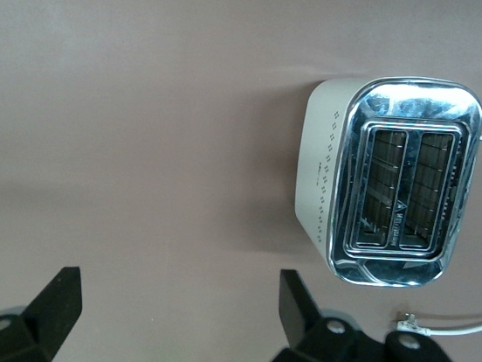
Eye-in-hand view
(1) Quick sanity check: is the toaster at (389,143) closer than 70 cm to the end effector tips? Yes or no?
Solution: yes
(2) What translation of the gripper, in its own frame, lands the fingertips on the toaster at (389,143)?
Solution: 22.3 cm to the right, 4.5 cm up, 22.6 cm forward
